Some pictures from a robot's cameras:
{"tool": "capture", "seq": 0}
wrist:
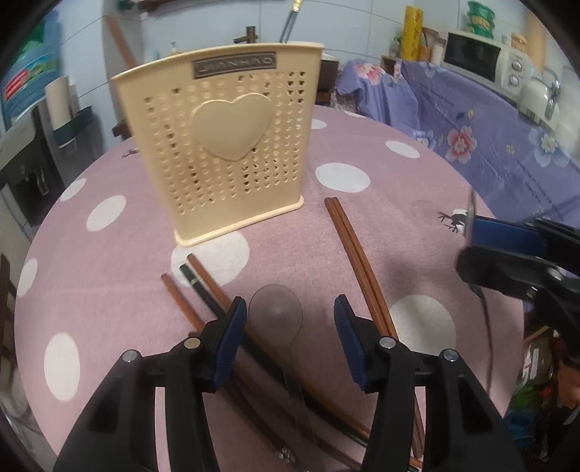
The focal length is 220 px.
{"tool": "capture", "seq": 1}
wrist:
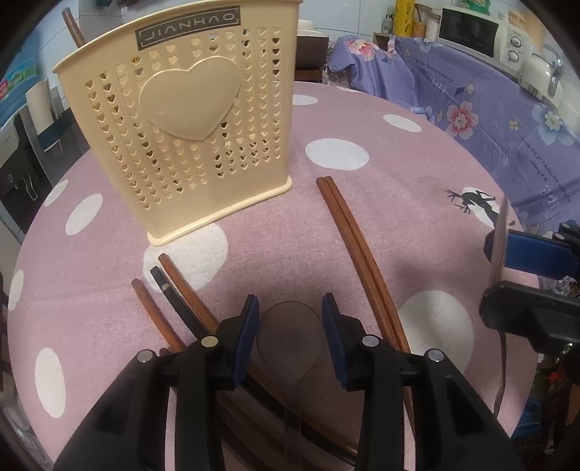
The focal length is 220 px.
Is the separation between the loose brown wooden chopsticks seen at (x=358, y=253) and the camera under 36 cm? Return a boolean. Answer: True
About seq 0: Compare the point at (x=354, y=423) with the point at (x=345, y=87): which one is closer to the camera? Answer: The point at (x=354, y=423)
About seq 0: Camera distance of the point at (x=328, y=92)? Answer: 64.5 cm
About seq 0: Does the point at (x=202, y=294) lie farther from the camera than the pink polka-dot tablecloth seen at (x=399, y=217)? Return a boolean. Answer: False
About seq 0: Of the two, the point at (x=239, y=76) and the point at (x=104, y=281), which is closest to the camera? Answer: The point at (x=239, y=76)
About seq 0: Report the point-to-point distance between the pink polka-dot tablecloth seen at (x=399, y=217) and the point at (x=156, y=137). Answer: 23.4 cm
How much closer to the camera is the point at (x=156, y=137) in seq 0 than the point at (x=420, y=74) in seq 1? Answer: 51.2 cm
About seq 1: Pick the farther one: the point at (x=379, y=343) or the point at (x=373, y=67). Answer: The point at (x=373, y=67)
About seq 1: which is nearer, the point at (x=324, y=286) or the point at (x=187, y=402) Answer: The point at (x=187, y=402)
